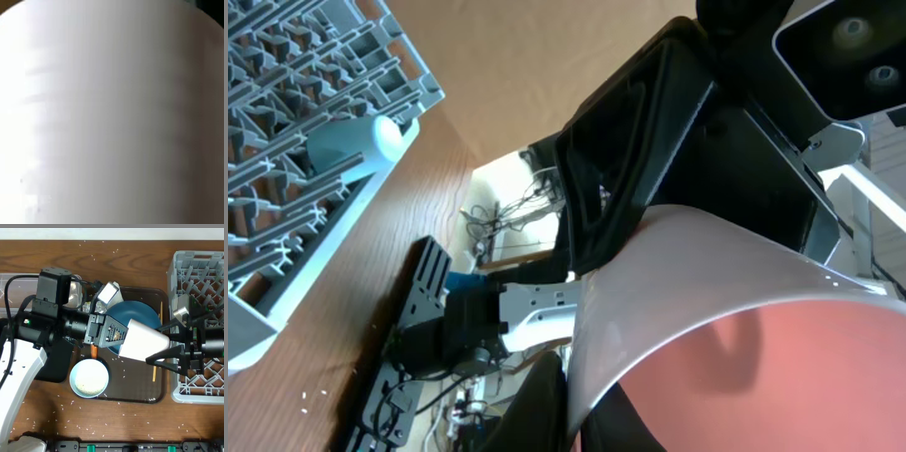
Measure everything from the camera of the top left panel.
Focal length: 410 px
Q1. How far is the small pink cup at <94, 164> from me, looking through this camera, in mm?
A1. Its depth is about 71 millimeters.

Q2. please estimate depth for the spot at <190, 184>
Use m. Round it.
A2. 0.08 meters, roughly.

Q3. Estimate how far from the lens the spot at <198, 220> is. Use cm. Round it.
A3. It's 7 centimeters away.

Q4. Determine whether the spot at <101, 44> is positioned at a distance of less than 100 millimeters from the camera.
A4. yes

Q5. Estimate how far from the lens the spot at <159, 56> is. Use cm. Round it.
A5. It's 8 centimeters away.

